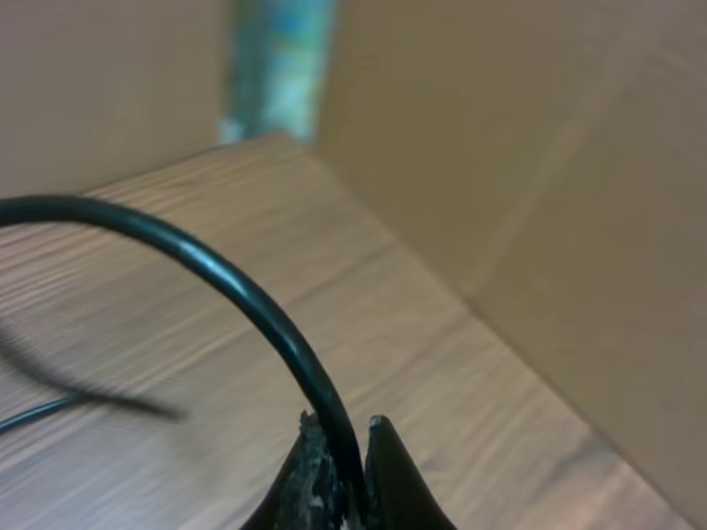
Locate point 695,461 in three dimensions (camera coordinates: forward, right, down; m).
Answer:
(0.293, 0.214, 0.123)

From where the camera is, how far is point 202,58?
1.229 ft

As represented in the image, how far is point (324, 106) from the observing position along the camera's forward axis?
402mm

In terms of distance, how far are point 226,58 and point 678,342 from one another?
0.381 metres

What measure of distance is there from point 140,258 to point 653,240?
335mm

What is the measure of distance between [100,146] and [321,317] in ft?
0.692

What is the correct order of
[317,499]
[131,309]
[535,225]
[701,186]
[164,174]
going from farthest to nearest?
1. [164,174]
2. [131,309]
3. [535,225]
4. [701,186]
5. [317,499]

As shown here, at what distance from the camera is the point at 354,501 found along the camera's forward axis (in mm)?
74

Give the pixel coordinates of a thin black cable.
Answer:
(192, 256)

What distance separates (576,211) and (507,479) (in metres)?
0.175

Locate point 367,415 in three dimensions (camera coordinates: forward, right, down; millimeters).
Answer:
(315, 9, 99)

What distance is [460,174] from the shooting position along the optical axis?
33.0 centimetres

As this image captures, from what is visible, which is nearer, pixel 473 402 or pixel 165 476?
pixel 165 476

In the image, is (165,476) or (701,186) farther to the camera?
(165,476)

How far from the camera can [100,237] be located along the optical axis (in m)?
0.360

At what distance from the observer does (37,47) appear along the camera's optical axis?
0.947 feet

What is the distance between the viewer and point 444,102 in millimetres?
312

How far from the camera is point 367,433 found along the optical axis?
1.005 feet
